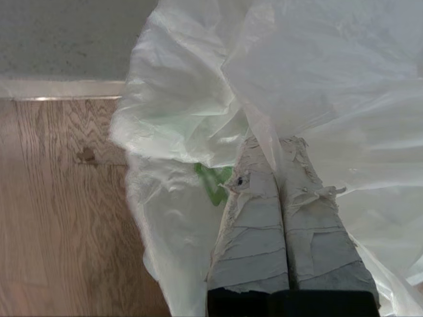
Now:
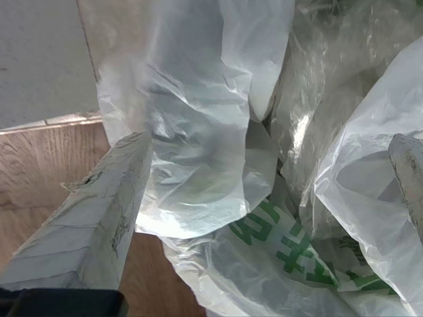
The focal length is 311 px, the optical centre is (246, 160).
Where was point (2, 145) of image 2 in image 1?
[98, 108]
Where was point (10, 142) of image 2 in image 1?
[105, 106]
